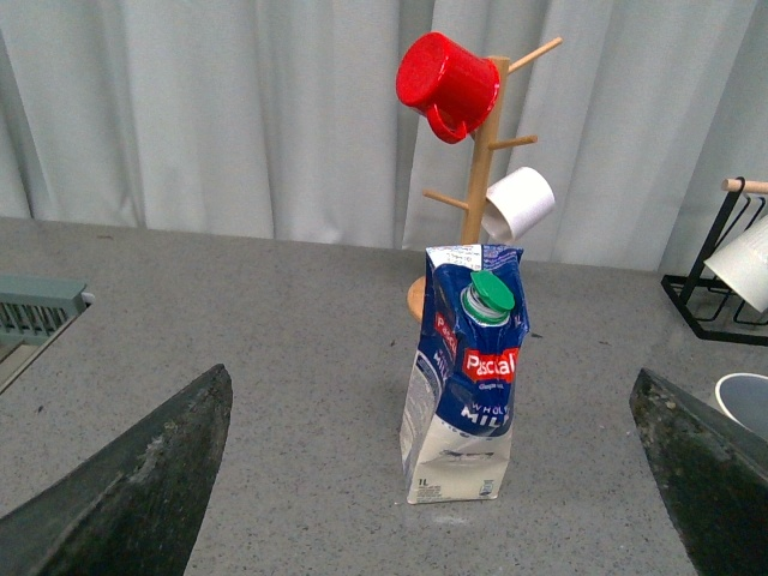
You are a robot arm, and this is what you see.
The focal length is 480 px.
> What is the lateral distance, with direction, from the gripper tips to the milk at (462, 372)? Answer in millimetres. Reply in plain English.
Roughly 38 mm to the right for the milk at (462, 372).
> What is the lateral distance, with direction, from the gripper tips to the cup at (747, 403)? Answer in millimetres. Reply in plain English.
Roughly 279 mm to the right for the cup at (747, 403).
> What is the lateral distance, with direction, from the gripper tips to the red mug at (448, 85)? Answer in millimetres. Reply in plain English.
Roughly 46 mm to the right for the red mug at (448, 85).
